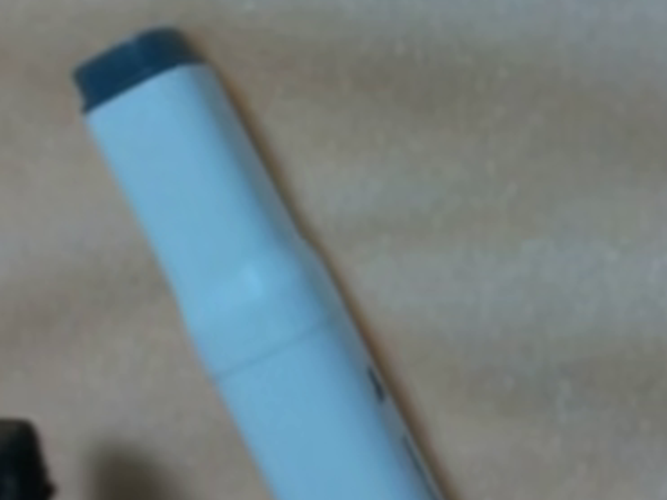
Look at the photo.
camera range to the surface at (391, 312) = 13.4 centimetres
point-to-point distance the surface at (391, 312)–the surface at (231, 189) = 2.5 centimetres
camera-to-surface at (308, 369) distance = 12.9 centimetres
the surface at (259, 189) range from camera = 13.1 centimetres
